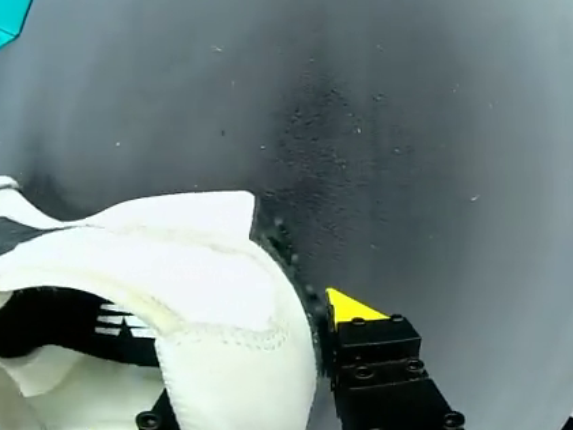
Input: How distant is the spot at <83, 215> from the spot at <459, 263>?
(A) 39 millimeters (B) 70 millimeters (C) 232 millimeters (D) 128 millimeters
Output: C
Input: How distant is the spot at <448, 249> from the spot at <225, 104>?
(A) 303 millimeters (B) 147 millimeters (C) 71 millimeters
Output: B
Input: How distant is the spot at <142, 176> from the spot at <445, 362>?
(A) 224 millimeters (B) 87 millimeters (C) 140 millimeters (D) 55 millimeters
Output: A
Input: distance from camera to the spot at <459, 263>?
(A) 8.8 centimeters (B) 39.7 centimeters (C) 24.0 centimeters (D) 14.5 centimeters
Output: D
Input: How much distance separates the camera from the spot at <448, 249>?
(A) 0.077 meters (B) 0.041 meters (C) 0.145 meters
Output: C
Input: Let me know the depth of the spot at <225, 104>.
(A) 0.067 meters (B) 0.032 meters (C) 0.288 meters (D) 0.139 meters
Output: D
